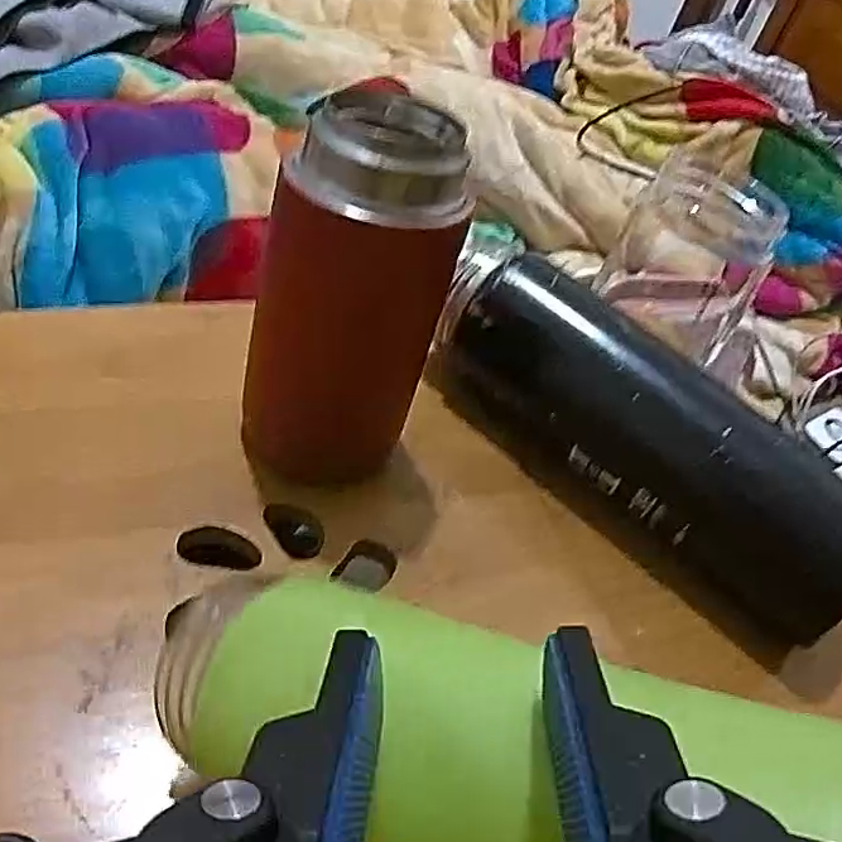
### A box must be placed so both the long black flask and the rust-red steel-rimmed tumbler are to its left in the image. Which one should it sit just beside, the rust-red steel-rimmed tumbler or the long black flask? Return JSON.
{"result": "the long black flask"}

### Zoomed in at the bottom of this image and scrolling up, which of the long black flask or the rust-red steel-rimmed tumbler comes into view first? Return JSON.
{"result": "the long black flask"}

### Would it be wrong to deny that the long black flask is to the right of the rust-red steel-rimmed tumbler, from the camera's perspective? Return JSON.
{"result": "yes"}

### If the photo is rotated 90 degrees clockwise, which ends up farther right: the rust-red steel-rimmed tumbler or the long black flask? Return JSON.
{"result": "the rust-red steel-rimmed tumbler"}

